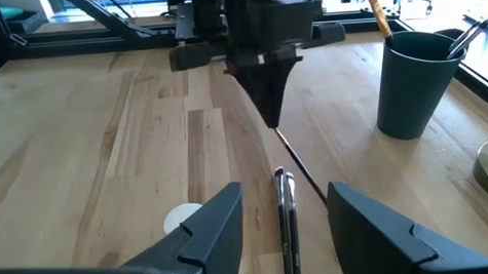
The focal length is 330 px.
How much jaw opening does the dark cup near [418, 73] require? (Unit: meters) About 0.070 meters
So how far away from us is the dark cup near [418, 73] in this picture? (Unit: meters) About 0.333 meters
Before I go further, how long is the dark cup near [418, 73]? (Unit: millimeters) About 122 millimeters
